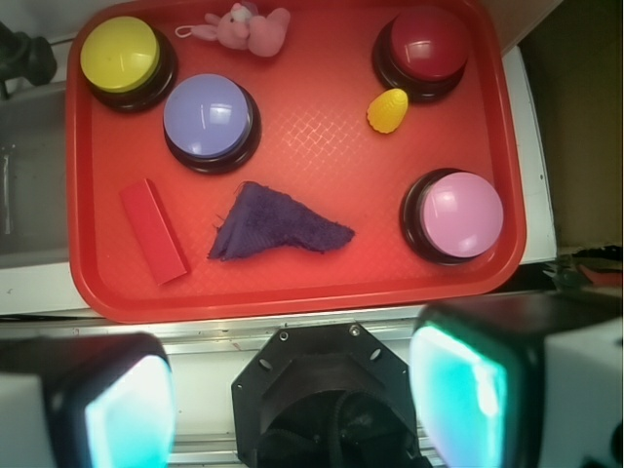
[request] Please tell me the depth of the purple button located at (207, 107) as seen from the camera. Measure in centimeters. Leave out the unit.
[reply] 26
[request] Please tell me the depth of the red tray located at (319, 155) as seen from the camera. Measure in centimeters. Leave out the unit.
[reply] 30
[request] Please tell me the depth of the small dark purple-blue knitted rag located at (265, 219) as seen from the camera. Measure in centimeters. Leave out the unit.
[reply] 28
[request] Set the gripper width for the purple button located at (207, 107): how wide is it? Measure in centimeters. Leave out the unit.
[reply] 7
